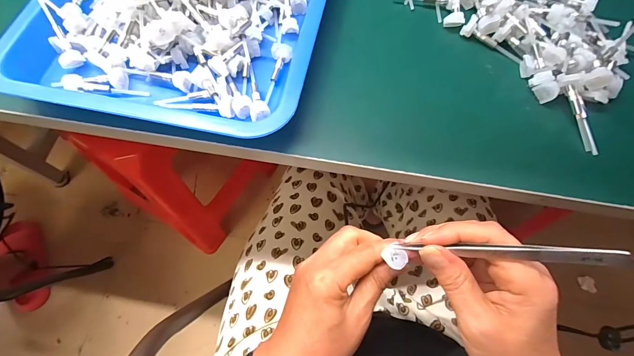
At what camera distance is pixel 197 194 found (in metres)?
1.066

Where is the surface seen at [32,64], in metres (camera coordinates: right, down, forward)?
(-0.251, -0.100, 0.289)

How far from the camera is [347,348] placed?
23.3 centimetres

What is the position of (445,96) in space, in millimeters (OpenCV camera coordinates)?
(118, -75, 301)

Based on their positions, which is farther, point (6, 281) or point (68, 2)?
point (6, 281)

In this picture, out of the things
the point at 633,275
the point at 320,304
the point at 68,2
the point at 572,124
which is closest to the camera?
the point at 320,304

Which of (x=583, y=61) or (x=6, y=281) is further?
(x=6, y=281)

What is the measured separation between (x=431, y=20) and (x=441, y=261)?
0.244 meters

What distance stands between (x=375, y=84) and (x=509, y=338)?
0.222m

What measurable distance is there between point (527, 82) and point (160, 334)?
1.515 feet

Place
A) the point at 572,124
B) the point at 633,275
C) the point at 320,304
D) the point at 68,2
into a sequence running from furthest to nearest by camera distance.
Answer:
the point at 633,275
the point at 68,2
the point at 572,124
the point at 320,304

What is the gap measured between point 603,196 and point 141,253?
3.440 feet

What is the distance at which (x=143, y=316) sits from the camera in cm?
92.8

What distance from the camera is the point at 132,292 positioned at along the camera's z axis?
94.1cm

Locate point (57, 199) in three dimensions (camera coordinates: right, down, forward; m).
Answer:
(-0.847, 0.071, 1.069)

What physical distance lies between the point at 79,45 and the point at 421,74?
0.314 meters

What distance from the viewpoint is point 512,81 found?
0.302m

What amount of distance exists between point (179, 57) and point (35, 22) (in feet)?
0.426

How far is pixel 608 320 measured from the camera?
3.140 feet

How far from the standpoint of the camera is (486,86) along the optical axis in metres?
0.301

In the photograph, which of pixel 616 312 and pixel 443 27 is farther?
pixel 616 312

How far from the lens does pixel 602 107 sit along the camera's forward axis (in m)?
0.285
